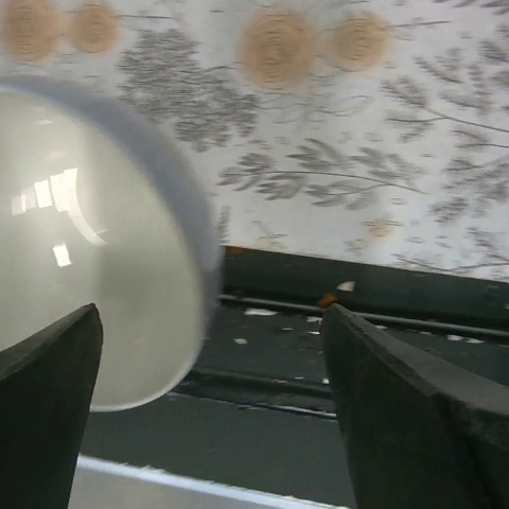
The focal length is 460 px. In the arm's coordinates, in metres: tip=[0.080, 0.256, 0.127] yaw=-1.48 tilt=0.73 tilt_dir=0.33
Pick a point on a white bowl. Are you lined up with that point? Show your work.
White bowl: pixel (69, 182)
Spot straight below the gripper: (210, 316)
Offset right in the image: about -0.062 m
Offset up in the image: about 0.043 m
Image right, in the arm's axes = (cos(yaw), sin(yaw)) = (cos(-1.48), sin(-1.48)) = (0.091, -0.996)
Image up, in the arm's axes = (-sin(yaw), cos(yaw)) = (0.996, 0.091)
Move = offset right * image right + offset up * image up = -0.062 * (0.091, -0.996) + 0.043 * (0.996, 0.091) = (0.037, 0.066) m
Target = tip + move = (0.080, 0.256) + (0.037, 0.066) = (0.117, 0.322) m
Distance to move = sqrt(0.037^2 + 0.066^2) = 0.076 m
Lined up (within 0.02 m)? 0.076 >= 0.02, so no
